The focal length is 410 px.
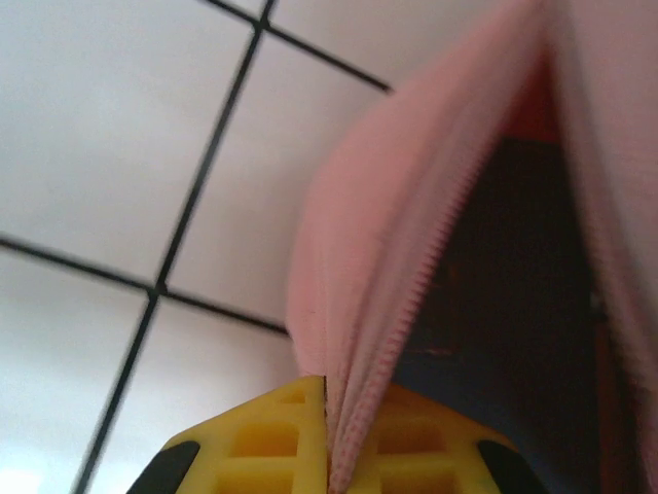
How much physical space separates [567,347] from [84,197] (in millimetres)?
186

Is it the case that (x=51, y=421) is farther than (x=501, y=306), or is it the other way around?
(x=501, y=306)

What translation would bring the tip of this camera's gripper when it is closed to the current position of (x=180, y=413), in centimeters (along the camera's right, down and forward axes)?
(-5.0, 2.0, 3.9)

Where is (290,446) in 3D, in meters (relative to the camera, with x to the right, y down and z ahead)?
(-0.007, 0.035, 0.072)

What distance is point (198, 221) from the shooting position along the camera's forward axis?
13.6 centimetres

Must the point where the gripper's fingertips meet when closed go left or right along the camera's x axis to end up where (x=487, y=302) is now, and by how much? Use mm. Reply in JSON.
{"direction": "right", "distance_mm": 62}

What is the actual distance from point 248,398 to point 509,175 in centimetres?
13.1

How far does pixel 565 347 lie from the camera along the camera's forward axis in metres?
0.163

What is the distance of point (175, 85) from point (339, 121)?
0.058 m

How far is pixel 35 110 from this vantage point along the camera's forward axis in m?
0.123

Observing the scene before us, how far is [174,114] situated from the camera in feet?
0.443

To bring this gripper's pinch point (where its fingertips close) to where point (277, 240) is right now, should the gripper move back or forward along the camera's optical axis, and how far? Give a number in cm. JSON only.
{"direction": "forward", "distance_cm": 5.0}

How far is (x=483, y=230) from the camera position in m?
0.161

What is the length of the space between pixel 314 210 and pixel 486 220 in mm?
71

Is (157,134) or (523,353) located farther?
(523,353)

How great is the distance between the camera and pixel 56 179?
0.408 ft

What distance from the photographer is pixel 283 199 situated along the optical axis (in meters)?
0.145

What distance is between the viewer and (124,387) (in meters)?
0.128

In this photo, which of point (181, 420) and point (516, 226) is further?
point (516, 226)

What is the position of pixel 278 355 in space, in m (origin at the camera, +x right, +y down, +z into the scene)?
(-0.017, 0.037, 0.143)

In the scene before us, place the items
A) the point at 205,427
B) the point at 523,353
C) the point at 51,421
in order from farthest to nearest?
the point at 523,353
the point at 51,421
the point at 205,427

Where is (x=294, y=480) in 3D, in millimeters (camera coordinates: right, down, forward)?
(-4, 32, 55)

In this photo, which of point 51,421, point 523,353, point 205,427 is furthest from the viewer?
point 523,353

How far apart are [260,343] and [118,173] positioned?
7.3 centimetres

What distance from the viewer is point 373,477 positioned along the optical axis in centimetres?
5.5

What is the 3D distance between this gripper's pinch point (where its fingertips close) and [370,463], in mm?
37

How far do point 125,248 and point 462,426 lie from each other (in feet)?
0.364
